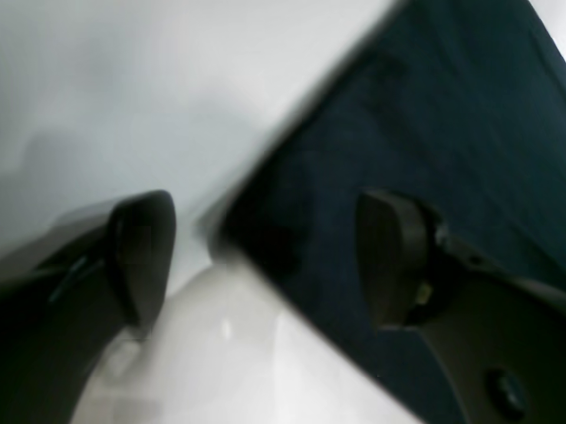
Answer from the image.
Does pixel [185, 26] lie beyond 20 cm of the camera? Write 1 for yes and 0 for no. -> 0
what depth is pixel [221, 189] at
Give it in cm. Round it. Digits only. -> 12
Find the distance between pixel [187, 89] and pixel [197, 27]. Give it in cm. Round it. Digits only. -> 3
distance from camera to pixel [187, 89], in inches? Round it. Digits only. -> 5
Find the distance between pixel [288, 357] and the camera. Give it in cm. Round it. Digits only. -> 13
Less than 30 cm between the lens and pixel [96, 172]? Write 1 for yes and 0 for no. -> 1
